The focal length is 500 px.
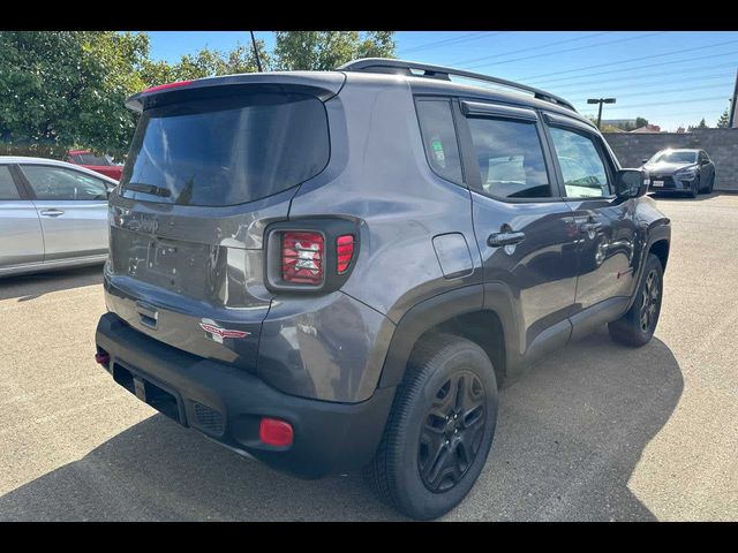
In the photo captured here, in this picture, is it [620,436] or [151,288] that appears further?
[620,436]

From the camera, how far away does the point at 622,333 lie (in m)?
4.14

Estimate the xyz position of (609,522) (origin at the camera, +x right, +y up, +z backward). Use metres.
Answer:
(1.06, -1.08, -2.21)

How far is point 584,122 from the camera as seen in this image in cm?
347

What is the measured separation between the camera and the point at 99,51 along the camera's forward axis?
11141 mm

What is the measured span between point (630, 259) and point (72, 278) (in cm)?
614

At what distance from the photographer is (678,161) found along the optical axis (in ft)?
54.4

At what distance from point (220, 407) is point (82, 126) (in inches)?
456

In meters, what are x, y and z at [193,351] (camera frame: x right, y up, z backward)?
(-0.72, -0.31, -2.05)

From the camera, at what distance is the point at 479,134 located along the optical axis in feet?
8.04

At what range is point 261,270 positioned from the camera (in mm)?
1840

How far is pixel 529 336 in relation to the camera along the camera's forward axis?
2717 mm

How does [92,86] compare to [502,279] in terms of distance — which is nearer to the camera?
[502,279]

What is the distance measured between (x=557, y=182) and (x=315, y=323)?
1910 millimetres

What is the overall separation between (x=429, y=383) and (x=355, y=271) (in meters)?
0.61

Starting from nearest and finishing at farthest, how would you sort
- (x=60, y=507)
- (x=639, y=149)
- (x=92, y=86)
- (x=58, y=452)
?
(x=60, y=507) < (x=58, y=452) < (x=92, y=86) < (x=639, y=149)

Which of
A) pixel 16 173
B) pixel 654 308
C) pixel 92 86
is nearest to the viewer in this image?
pixel 654 308

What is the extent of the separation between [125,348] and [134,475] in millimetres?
683

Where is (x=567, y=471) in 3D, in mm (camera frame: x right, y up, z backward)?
(1012, -994, -2559)

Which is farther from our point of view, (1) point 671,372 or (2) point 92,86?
(2) point 92,86

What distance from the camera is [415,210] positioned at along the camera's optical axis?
2016 millimetres

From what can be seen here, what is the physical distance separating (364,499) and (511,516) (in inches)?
26.1

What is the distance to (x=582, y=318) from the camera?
10.7 ft
